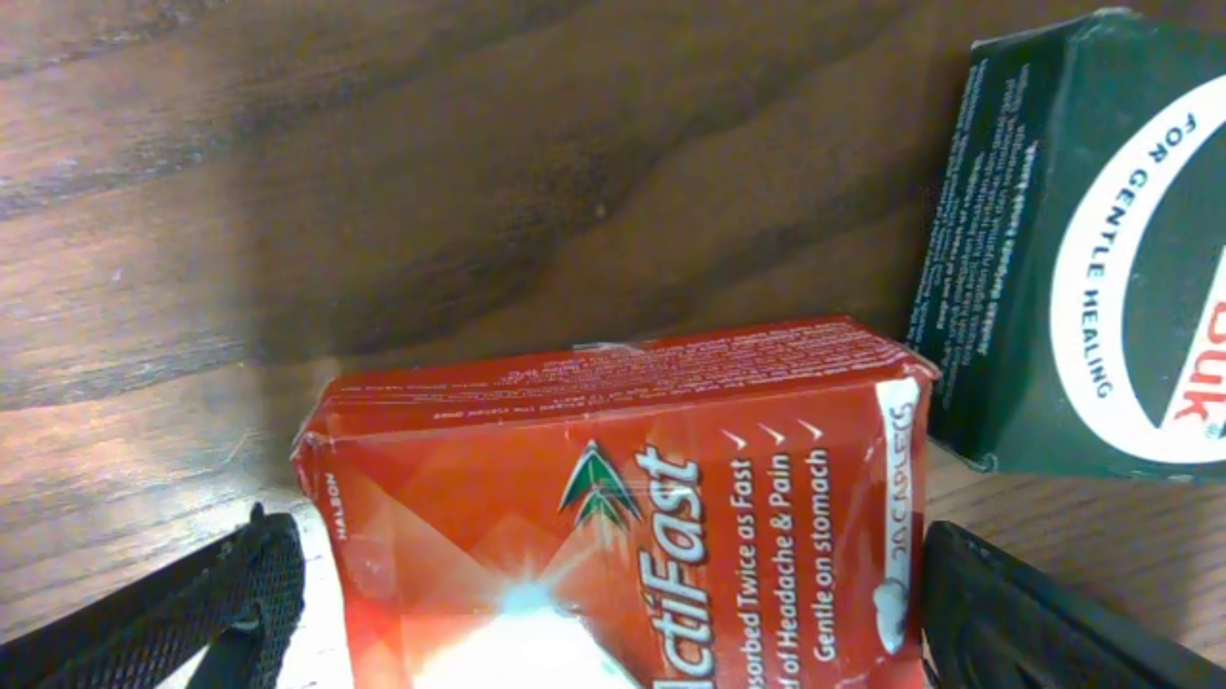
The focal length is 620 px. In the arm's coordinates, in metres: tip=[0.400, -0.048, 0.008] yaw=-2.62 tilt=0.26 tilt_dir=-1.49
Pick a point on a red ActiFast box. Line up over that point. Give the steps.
Red ActiFast box: at (613, 477)
Spot straight below the gripper: (606, 570)
Error right in the picture ≈ -0.001 m
Error up in the picture ≈ 0.020 m
Picture right, in the arm's axes = (cos(yaw), sin(yaw)) = (cos(-2.62), sin(-2.62)) = (-0.867, -0.498)
Picture up, in the arm's axes = (-sin(yaw), cos(yaw)) = (0.498, -0.867)
Move = error right × picture right + error up × picture up = -0.001 × (-0.867, -0.498) + 0.020 × (0.498, -0.867) = (0.011, -0.017) m
Goal = tip + move = (0.400, -0.048) + (0.011, -0.017) = (0.411, -0.065) m
Length of the move = √(0.011² + (-0.017)²) = 0.02025 m
Lined up before moving (within 0.02 m)? 0.02025 ≥ 0.02, so no
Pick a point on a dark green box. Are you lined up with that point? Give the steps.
Dark green box: at (1092, 249)
Spot straight below the gripper: (606, 570)
Error right in the picture ≈ 0.064 m
Error up in the picture ≈ 0.049 m
Picture right, in the arm's axes = (cos(yaw), sin(yaw)) = (cos(-2.62), sin(-2.62)) = (-0.867, -0.498)
Picture up, in the arm's axes = (-sin(yaw), cos(yaw)) = (0.498, -0.867)
Move = error right × picture right + error up × picture up = 0.064 × (-0.867, -0.498) + 0.049 × (0.498, -0.867) = (-0.031, -0.074) m
Goal = tip + move = (0.400, -0.048) + (-0.031, -0.074) = (0.369, -0.122) m
Length of the move = √((-0.031)² + (-0.074)²) = 0.080 m
Lined up (within 0.02 m)? 0.080 ≥ 0.02, so no
